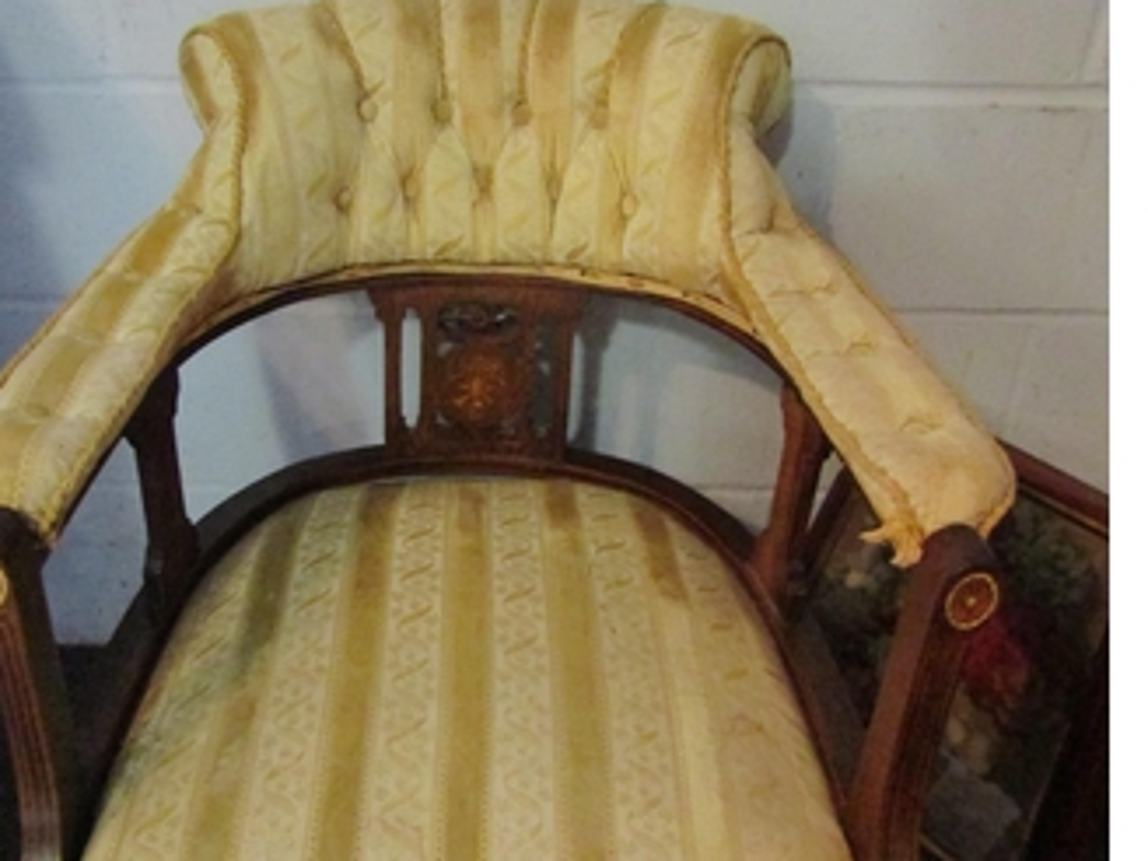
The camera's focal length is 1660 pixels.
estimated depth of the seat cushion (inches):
40.2
